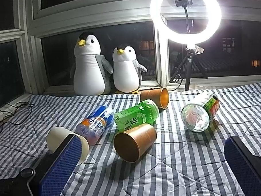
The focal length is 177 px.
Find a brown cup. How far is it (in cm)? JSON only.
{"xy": [135, 142], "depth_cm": 33.7}
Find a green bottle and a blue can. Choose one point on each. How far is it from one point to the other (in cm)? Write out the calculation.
Green bottle: pixel (137, 118), depth: about 47.0 cm
Blue can: pixel (96, 123), depth: about 42.9 cm
Difference in the image plane: about 10.4 cm
Depth difference = 47.0 - 42.9 = 4.1 cm
Distance = sqrt(difference in the image plane^2 + depth difference^2) = sqrt(10.4^2 + 4.1^2) = 11.2 cm
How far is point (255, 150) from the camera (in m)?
0.34
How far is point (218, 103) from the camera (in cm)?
48.3
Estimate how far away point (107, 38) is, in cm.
81.6
